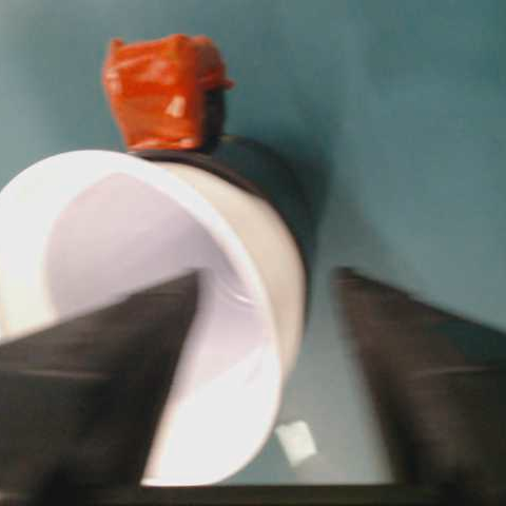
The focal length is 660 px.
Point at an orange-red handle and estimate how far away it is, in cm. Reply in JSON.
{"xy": [164, 89], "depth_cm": 14.9}
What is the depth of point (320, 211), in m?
0.226
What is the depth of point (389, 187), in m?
0.222
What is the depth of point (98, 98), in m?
0.221
